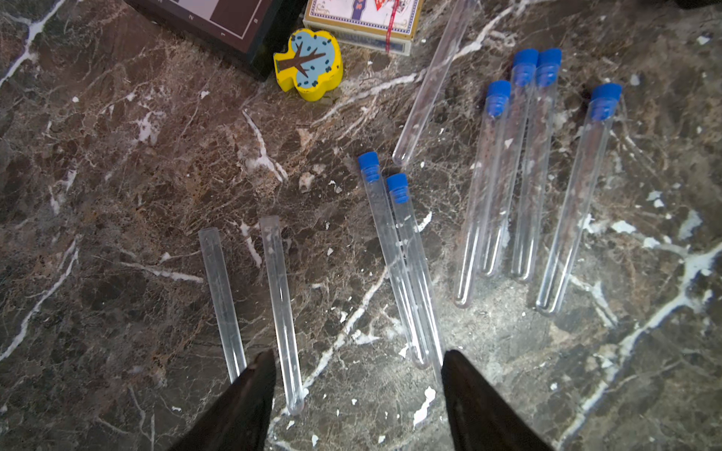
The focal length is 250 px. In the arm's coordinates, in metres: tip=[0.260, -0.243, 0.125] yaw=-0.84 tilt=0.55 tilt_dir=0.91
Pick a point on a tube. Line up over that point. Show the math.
Tube: pixel (605, 96)
Going straight down, the gripper lands at: (370, 296)
Gap right in the image ≈ 0.167 m
Gap up in the image ≈ 0.136 m
Image right, in the arm's axes = (cos(yaw), sin(yaw)) = (cos(-0.84), sin(-0.84)) = (0.667, -0.745)
Image up, in the arm's axes = (-sin(yaw), cos(yaw)) = (0.745, 0.667)
Move = gap right × image right + gap up × image up = 0.167 × (0.667, -0.745) + 0.136 × (0.745, 0.667) = (0.213, -0.034) m
Goal = tip + move = (0.260, -0.243) + (0.213, -0.034) = (0.473, -0.277) m
Length of the move = √(0.213² + (-0.034)²) = 0.216 m
Lined up before the move (within 0.02 m)? 0.216 ≥ 0.02, so no
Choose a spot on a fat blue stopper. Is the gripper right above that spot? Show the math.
Fat blue stopper: pixel (527, 57)
Going straight down, the gripper lands at: (370, 296)
Gap right in the image ≈ 0.118 m
Gap up in the image ≈ 0.166 m
Image right, in the arm's axes = (cos(yaw), sin(yaw)) = (cos(-0.84), sin(-0.84)) = (0.667, -0.745)
Image up, in the arm's axes = (-sin(yaw), cos(yaw)) = (0.745, 0.667)
Move = gap right × image right + gap up × image up = 0.118 × (0.667, -0.745) + 0.166 × (0.745, 0.667) = (0.202, 0.023) m
Goal = tip + move = (0.260, -0.243) + (0.202, 0.023) = (0.462, -0.220) m
Length of the move = √(0.202² + 0.023²) = 0.203 m
Lined up (within 0.02 m)? 0.203 ≥ 0.02, so no
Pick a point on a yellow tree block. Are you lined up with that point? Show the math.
Yellow tree block: pixel (309, 68)
Going straight down, the gripper lands at: (370, 296)
Gap right in the image ≈ -0.045 m
Gap up in the image ≈ 0.171 m
Image right, in the arm's axes = (cos(yaw), sin(yaw)) = (cos(-0.84), sin(-0.84)) = (0.667, -0.745)
Image up, in the arm's axes = (-sin(yaw), cos(yaw)) = (0.745, 0.667)
Move = gap right × image right + gap up × image up = -0.045 × (0.667, -0.745) + 0.171 × (0.745, 0.667) = (0.097, 0.148) m
Goal = tip + move = (0.260, -0.243) + (0.097, 0.148) = (0.357, -0.095) m
Length of the move = √(0.097² + 0.148²) = 0.177 m
Lined up (within 0.02 m)? 0.177 ≥ 0.02, so no
